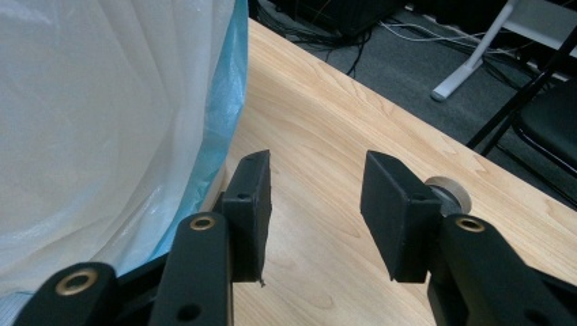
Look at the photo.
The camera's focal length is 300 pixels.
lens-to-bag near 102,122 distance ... 9.2 cm
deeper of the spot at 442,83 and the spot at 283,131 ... the spot at 442,83
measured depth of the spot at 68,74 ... 7.6 cm
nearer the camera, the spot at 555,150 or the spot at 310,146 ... the spot at 310,146
